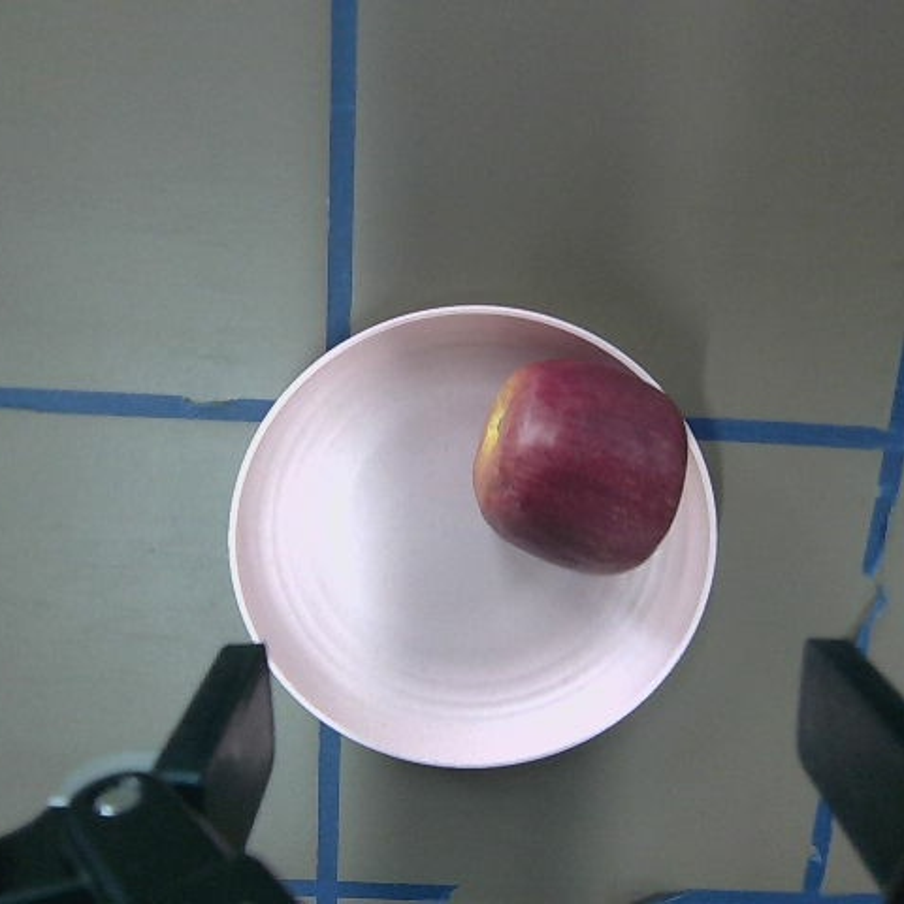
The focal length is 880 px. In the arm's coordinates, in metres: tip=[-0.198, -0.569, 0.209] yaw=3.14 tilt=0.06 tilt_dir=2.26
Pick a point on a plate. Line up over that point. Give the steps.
Plate: pixel (447, 648)
Going straight down, the gripper lands at: (494, 445)
Error right in the image ≈ -0.020 m
Error up in the image ≈ -0.107 m
Image right, in the arm's axes = (cos(yaw), sin(yaw)) = (cos(3.14), sin(3.14)) = (-1.000, 0.002)
Image up, in the arm's axes = (-sin(yaw), cos(yaw)) = (-0.002, -1.000)
Move = error right × image right + error up × image up = -0.020 × (-1.000, 0.002) + (-0.107) × (-0.002, -1.000) = (0.020, 0.107) m
Goal = tip + move = (-0.198, -0.569) + (0.020, 0.107) = (-0.178, -0.462) m
Distance to move = √(0.020² + 0.107²) = 0.109 m
Lined up already (within 0.02 m)? 0.109 ≥ 0.02, so no
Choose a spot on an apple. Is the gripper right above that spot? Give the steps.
Apple: pixel (581, 460)
Going straight down, the gripper lands at: (494, 445)
Error right in the image ≈ 0.028 m
Error up in the image ≈ -0.001 m
Image right, in the arm's axes = (cos(yaw), sin(yaw)) = (cos(3.14), sin(3.14)) = (-1.000, 0.002)
Image up, in the arm's axes = (-sin(yaw), cos(yaw)) = (-0.002, -1.000)
Move = error right × image right + error up × image up = 0.028 × (-1.000, 0.002) + (-0.001) × (-0.002, -1.000) = (-0.028, 0.001) m
Goal = tip + move = (-0.198, -0.569) + (-0.028, 0.001) = (-0.226, -0.568) m
Distance to move = √((-0.028)² + 0.001²) = 0.028 m
Lined up (within 0.02 m)? 0.028 ≥ 0.02, so no
